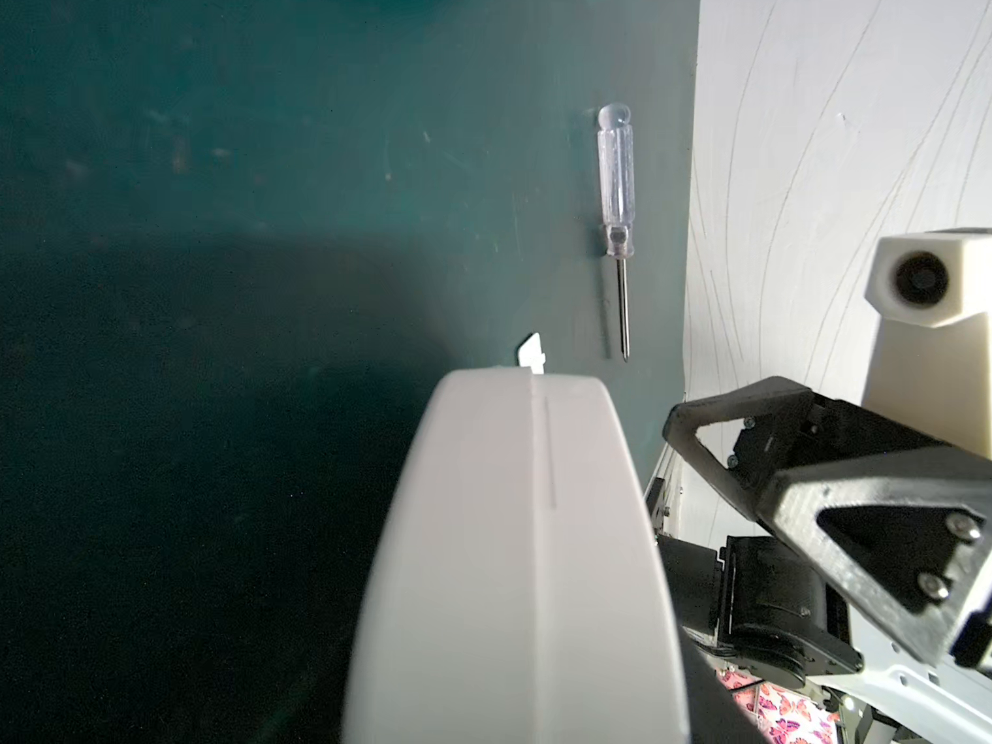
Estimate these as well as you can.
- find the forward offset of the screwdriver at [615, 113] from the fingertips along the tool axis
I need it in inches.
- About 7.3 inches.
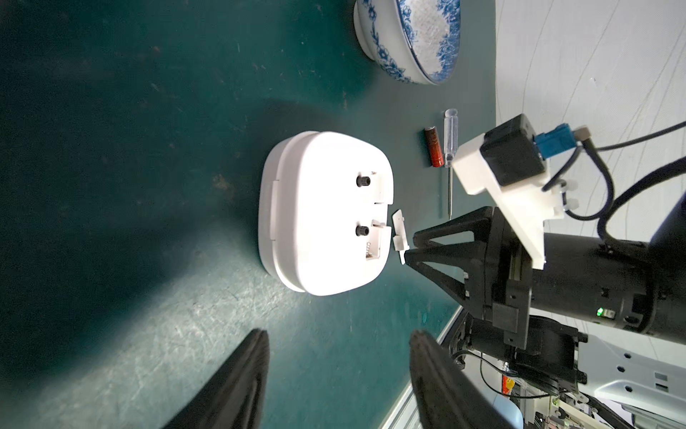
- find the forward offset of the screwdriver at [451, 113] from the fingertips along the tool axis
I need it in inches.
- About 11.3 inches.
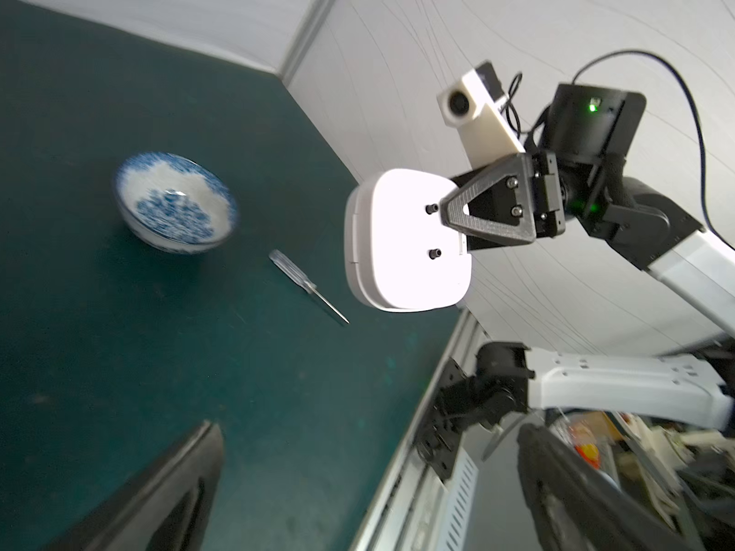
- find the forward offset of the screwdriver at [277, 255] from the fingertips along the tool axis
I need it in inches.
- About 12.9 inches.
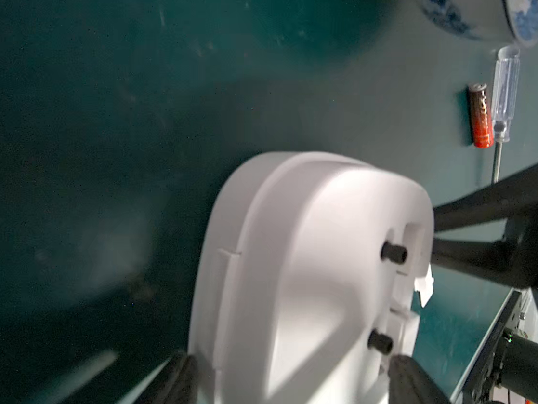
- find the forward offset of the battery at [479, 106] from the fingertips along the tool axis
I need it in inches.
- About 7.0 inches.
